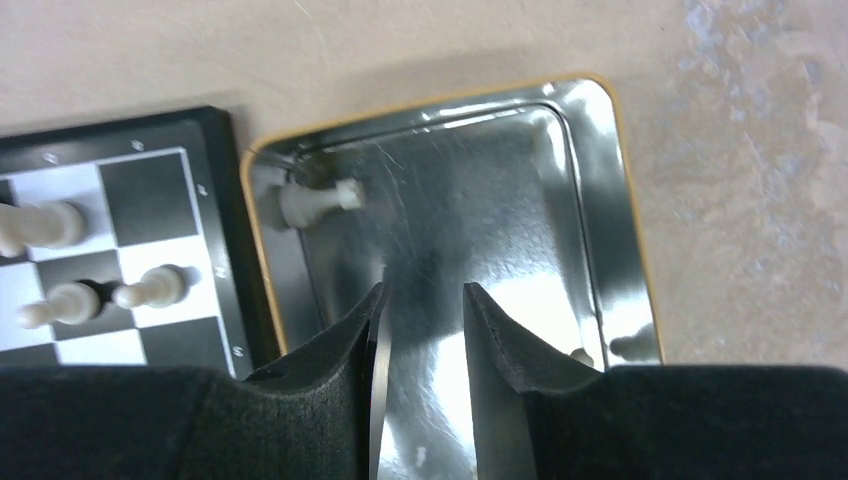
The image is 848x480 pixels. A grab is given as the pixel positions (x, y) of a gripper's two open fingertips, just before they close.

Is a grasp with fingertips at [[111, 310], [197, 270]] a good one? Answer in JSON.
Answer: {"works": true}

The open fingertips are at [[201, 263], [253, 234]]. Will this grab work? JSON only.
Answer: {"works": false, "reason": "misses"}

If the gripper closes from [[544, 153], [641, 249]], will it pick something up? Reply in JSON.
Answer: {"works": false, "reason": "slips"}

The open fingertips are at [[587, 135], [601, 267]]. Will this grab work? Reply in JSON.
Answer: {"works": false, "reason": "too_narrow"}

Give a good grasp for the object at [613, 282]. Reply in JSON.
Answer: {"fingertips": [[457, 157], [460, 60]]}

